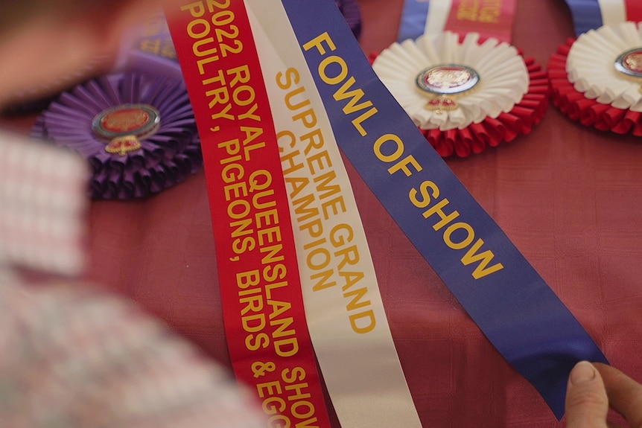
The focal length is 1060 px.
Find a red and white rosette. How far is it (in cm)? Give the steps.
Pixel: (465, 89)
Endpoints: (372, 67), (545, 110)
Size in pixels = √((545 - 372)² + (110 - 67)²) = 178 px
True size ≈ 12.8 cm
Distance from the camera = focal length · true size / size in pixels = 1060 · 12.8 / 178 = 76.2 cm
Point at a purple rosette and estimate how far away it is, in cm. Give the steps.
Pixel: (126, 132)
Endpoints: (42, 112), (199, 149)
Size in pixels = √((199 - 42)² + (149 - 112)²) = 161 px
True size ≈ 11.7 cm
Distance from the camera = focal length · true size / size in pixels = 1060 · 11.7 / 161 = 77.0 cm
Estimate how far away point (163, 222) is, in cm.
72.2
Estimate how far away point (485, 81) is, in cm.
76.9
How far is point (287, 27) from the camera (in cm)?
70.2
